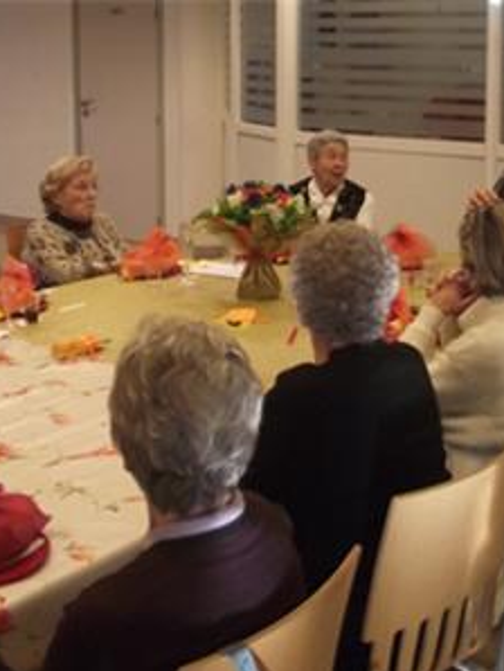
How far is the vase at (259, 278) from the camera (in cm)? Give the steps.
Opposite edges: (259, 255), (259, 301)
Physical size ≈ 15.2 cm
Apparent size = 301 - 255 = 46 px
Focal length ≈ 1240 px
Depth = focal length * physical size / apparent size = 1240 * 15.2 / 46 = 409.7 cm
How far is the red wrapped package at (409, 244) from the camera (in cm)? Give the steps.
Opposite edges: (398, 224), (422, 269)
Physical size ≈ 17.3 cm
Apparent size = sqrt((422 - 398)^2 + (269 - 224)^2) = 51 px
Depth = focal length * physical size / apparent size = 1240 * 17.3 / 51 = 420.6 cm
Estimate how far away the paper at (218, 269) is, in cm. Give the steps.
Opposite edges: (186, 265), (242, 271)
Physical size ≈ 20.6 cm
Apparent size = sqrt((242 - 186)^2 + (271 - 265)^2) = 56 px
Depth = focal length * physical size / apparent size = 1240 * 20.6 / 56 = 456.1 cm
